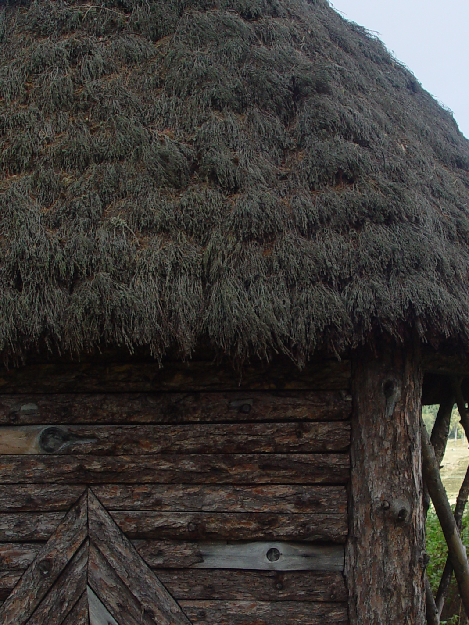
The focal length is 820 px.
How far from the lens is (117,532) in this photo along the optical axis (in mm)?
3286

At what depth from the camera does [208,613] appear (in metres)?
3.23

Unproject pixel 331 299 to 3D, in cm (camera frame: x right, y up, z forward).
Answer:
(36, 5, 306)

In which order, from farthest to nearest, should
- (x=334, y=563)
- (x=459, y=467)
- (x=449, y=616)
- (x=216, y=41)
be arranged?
(x=459, y=467), (x=449, y=616), (x=216, y=41), (x=334, y=563)

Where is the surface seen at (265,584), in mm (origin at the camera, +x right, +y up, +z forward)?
(123, -1102, 3239)

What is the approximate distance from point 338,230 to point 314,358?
1.72 feet

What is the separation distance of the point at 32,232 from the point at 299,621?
6.23ft

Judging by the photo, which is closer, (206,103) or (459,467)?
(206,103)

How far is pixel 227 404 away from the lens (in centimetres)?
332

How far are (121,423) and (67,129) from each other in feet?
4.41

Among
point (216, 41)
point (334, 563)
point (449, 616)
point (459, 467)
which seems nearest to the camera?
point (334, 563)

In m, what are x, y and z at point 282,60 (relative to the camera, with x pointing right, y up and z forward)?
(0.23, 1.17, 3.92)

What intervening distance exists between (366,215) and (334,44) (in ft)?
4.69

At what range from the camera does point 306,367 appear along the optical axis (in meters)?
3.32

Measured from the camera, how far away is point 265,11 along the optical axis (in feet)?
13.7

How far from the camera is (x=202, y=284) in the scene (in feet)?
10.4

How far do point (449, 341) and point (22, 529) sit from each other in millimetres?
1921

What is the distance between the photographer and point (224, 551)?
10.7ft

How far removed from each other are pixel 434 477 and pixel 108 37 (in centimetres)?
261

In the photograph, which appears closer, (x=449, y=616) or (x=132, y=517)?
(x=132, y=517)

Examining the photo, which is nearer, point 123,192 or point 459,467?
point 123,192

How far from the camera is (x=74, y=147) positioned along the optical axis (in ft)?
11.9

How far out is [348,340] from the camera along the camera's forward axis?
307 cm
